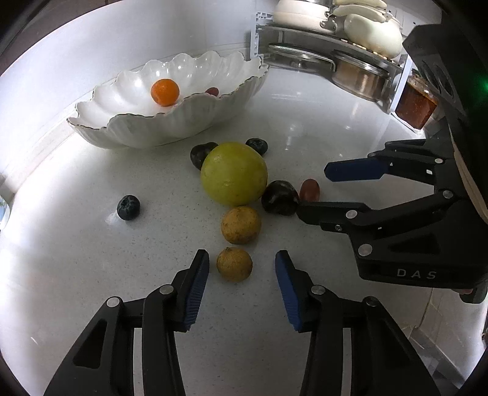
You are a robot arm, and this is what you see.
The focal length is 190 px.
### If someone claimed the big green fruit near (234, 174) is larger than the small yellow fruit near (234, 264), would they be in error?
No

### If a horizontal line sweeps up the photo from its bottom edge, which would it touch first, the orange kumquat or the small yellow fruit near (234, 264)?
The small yellow fruit

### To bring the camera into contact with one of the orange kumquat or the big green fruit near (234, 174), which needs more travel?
The orange kumquat

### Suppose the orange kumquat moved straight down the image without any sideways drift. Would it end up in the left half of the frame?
Yes

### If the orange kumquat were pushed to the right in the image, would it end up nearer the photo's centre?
Yes

